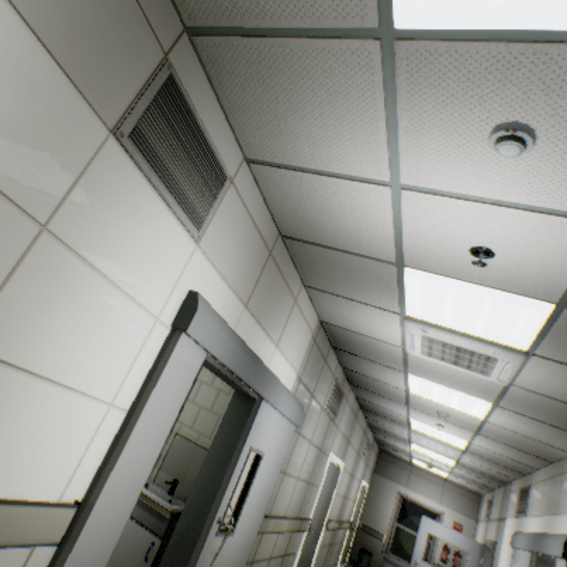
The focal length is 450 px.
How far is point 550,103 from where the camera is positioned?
174 cm

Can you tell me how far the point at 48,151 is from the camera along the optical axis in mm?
1585

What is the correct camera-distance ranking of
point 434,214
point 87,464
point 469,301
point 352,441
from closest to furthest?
point 87,464 → point 434,214 → point 469,301 → point 352,441

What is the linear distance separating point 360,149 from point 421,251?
1.03 metres

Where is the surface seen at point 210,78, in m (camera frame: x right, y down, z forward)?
(-0.40, -1.12, 2.29)

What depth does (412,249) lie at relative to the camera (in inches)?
125

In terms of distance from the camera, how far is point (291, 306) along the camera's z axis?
4589 mm

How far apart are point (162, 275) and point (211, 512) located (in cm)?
243

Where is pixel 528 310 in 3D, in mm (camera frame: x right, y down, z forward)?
(1657, 146, 3331)

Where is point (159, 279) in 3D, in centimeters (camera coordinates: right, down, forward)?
(-70, -4, 247)

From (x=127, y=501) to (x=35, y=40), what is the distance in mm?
2417

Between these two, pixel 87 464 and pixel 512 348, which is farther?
pixel 512 348

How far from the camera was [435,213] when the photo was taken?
8.79 ft

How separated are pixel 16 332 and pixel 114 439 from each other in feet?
3.37

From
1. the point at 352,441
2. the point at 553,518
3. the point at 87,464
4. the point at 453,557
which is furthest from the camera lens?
the point at 453,557

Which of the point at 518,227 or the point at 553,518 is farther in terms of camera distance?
the point at 553,518

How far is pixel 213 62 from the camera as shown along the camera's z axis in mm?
2168

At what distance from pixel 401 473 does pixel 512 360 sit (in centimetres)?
1290

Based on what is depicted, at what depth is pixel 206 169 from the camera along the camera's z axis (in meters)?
2.55

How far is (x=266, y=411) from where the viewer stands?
4455mm

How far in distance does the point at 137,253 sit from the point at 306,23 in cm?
134

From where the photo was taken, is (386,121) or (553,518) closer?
(386,121)

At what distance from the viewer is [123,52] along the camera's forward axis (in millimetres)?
1752
